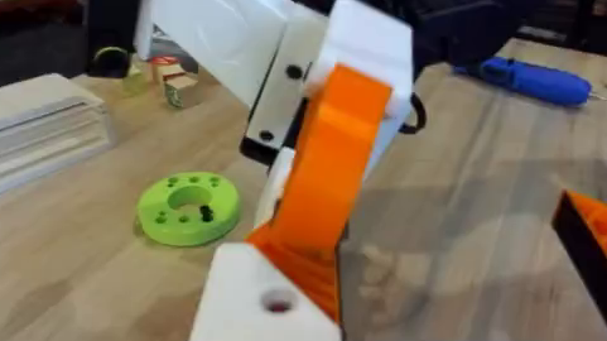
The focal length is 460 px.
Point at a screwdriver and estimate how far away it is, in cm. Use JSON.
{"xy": [553, 86], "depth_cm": 65.0}
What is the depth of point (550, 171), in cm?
52.6
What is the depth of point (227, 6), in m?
0.225
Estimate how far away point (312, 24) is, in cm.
21.0
